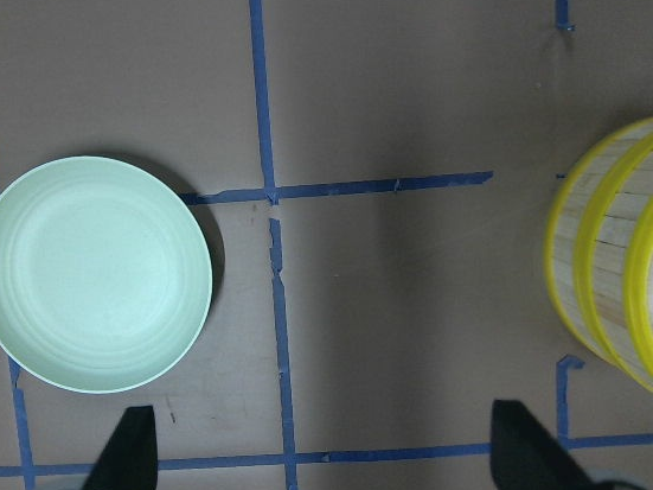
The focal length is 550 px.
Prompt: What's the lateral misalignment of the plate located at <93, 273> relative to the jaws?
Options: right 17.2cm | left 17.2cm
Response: left 17.2cm

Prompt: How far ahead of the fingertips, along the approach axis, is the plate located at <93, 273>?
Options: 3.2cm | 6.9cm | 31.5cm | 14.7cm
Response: 31.5cm

